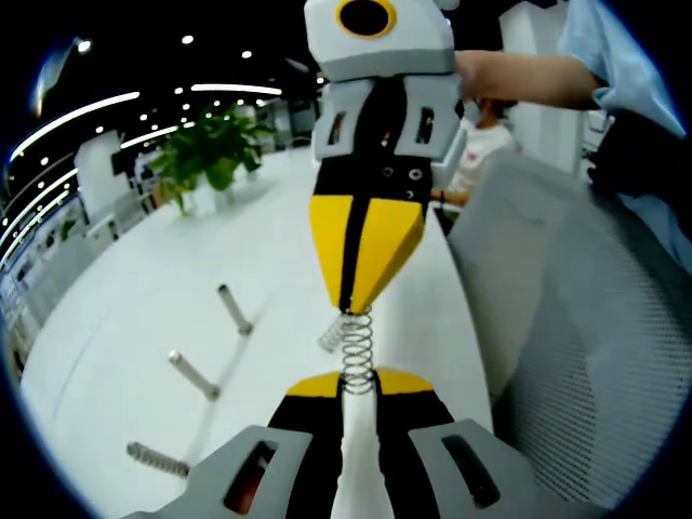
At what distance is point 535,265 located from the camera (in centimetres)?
16.6

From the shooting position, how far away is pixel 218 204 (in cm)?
54.7

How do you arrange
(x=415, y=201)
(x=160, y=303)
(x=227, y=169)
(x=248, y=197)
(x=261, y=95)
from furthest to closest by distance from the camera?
(x=261, y=95), (x=248, y=197), (x=227, y=169), (x=160, y=303), (x=415, y=201)

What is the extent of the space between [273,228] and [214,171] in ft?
0.814

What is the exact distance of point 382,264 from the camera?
0.085 m

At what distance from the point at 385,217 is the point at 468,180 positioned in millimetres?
924

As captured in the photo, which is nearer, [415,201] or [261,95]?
[415,201]

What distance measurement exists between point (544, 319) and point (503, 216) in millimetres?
128

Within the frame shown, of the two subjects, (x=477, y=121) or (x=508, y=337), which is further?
(x=477, y=121)

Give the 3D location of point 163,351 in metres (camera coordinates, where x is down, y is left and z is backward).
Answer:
(0.099, 0.216, -0.182)

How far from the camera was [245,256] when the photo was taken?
1.087 ft

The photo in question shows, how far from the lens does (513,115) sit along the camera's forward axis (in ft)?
4.337

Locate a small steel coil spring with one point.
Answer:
[357, 348]

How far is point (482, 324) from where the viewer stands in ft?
0.656

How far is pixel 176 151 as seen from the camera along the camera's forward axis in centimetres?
40.1

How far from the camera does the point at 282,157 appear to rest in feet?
4.234

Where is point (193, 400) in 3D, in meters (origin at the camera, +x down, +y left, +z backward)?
(0.121, 0.143, -0.141)

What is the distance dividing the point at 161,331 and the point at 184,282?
101 mm
